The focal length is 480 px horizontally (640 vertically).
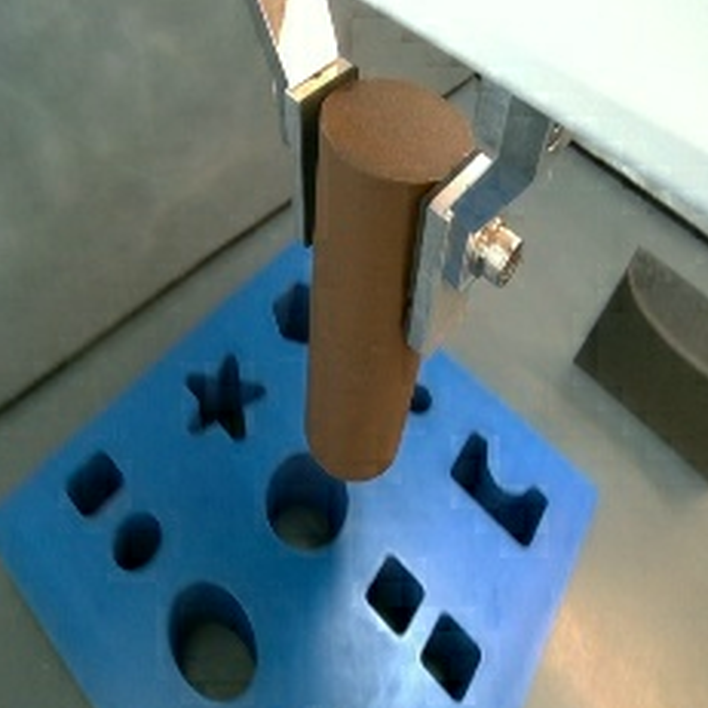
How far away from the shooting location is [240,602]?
0.713 ft

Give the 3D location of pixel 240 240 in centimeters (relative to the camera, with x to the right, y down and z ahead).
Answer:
(-9.6, -7.2, 40.4)

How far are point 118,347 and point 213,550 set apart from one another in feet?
0.54

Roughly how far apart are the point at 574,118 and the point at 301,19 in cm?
8.9

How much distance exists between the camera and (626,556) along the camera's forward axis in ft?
1.04

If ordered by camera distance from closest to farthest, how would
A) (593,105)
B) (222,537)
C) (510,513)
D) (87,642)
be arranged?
(593,105) < (87,642) < (222,537) < (510,513)

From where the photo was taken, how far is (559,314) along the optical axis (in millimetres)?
423

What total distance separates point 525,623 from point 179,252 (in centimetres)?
30.2

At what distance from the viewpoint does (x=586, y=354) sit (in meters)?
0.39

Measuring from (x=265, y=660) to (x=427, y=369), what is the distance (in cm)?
15.8

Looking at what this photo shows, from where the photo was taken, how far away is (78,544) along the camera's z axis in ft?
0.72

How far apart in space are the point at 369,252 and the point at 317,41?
0.05 meters

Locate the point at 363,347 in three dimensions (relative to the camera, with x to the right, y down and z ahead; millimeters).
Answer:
(3, -1, 149)

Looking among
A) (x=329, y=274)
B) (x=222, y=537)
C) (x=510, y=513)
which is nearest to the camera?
(x=329, y=274)

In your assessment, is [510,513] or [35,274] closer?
[510,513]

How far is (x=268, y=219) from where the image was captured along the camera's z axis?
16.64 inches

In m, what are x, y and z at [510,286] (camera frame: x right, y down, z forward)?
(0.139, -0.045, 0.431)

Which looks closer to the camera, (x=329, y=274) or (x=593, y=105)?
(x=593, y=105)

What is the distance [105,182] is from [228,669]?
255mm

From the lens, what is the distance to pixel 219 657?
9.86 inches

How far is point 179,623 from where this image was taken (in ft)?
0.74

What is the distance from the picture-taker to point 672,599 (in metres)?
0.31

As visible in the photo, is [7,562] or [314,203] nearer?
[314,203]
